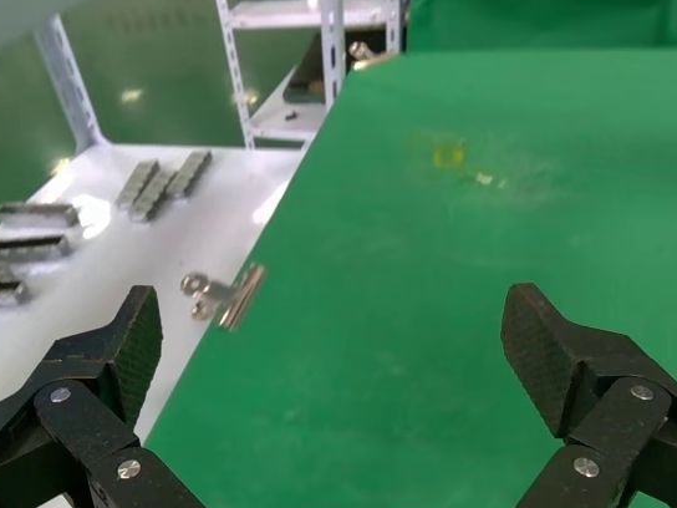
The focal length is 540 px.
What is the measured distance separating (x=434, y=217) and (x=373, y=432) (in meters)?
0.231

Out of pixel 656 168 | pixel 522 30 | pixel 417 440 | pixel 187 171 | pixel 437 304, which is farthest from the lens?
pixel 522 30

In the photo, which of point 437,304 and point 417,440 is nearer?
point 417,440

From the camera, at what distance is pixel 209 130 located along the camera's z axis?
231.2 cm

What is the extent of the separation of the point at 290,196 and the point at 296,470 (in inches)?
11.74

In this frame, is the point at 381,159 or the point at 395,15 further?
the point at 395,15

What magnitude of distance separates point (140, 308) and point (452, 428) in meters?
0.253

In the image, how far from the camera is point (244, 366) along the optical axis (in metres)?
0.384

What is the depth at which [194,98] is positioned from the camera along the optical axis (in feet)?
8.342

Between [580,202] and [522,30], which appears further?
[522,30]

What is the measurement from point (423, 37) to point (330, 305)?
0.981 meters

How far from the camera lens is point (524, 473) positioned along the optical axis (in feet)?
1.031

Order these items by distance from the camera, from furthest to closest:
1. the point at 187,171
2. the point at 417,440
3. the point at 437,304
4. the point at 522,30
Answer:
the point at 522,30 → the point at 187,171 → the point at 437,304 → the point at 417,440

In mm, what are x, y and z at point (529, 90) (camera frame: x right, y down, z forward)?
(231, -199, 684)

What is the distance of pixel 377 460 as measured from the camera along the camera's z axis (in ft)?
1.064

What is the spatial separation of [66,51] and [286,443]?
75.9 cm

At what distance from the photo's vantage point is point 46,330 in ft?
1.890

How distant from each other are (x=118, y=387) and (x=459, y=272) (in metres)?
0.361

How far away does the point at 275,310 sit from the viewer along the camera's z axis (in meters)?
0.426

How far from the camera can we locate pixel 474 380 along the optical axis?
36.6 cm

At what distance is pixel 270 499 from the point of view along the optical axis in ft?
1.008

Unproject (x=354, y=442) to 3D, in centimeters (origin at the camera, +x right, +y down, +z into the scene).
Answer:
(0.9, 11.7, 33.4)

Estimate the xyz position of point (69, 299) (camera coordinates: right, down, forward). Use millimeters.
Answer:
(-319, 54, 614)
